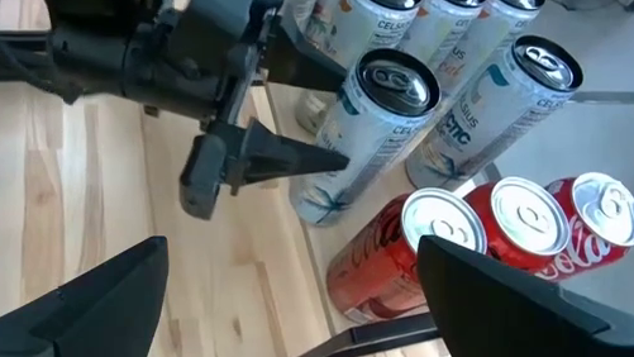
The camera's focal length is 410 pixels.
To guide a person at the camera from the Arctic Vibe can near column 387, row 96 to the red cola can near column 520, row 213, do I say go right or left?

right

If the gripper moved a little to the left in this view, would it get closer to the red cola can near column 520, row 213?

no

